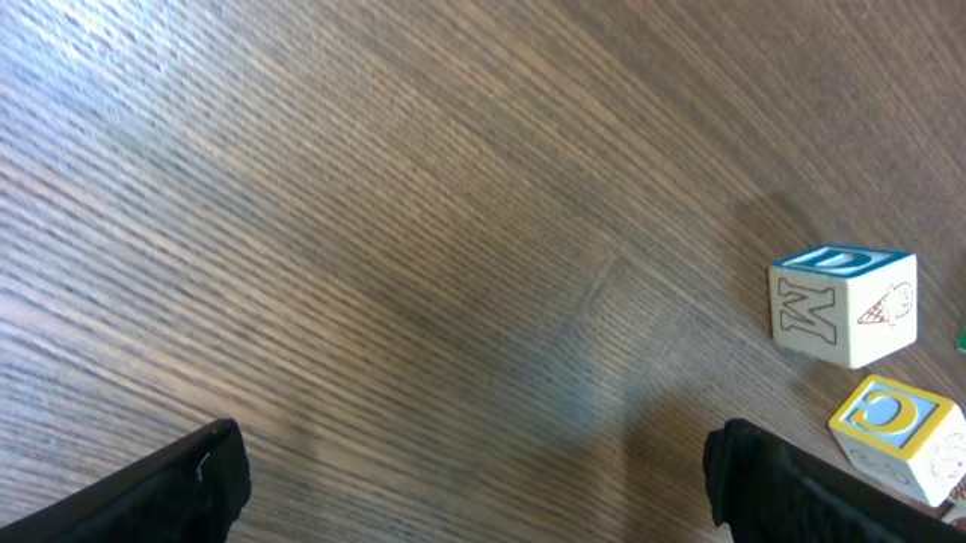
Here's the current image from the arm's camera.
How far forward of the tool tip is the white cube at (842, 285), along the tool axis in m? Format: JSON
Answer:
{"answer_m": 0.060}
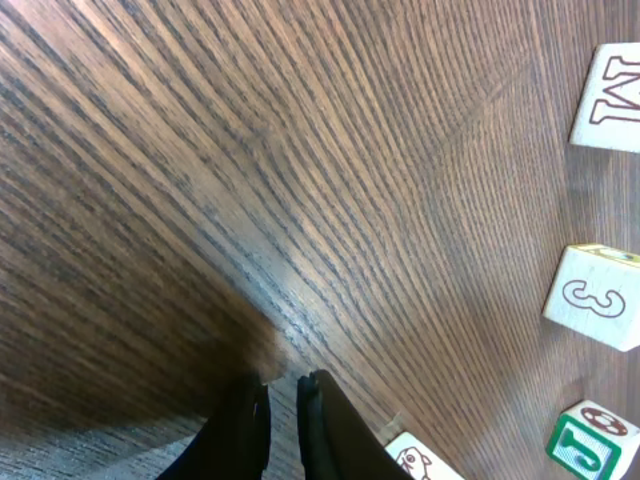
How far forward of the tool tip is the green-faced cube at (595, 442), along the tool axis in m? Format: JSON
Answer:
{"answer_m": 0.083}
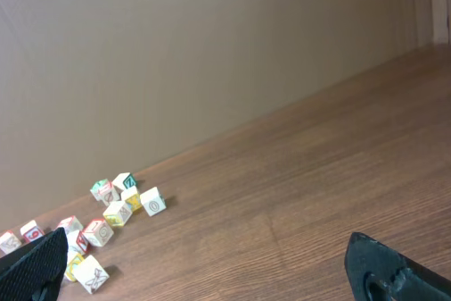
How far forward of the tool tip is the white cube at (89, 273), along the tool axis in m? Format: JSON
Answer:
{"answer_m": 0.186}
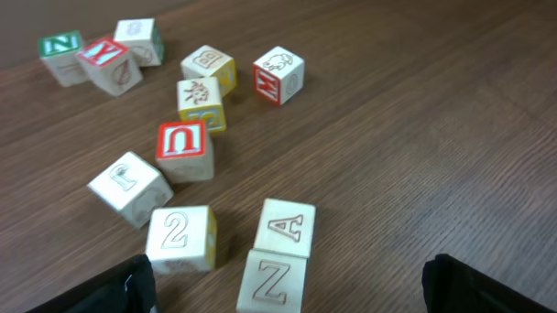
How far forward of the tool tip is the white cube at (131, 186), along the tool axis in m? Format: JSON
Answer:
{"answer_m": 0.078}
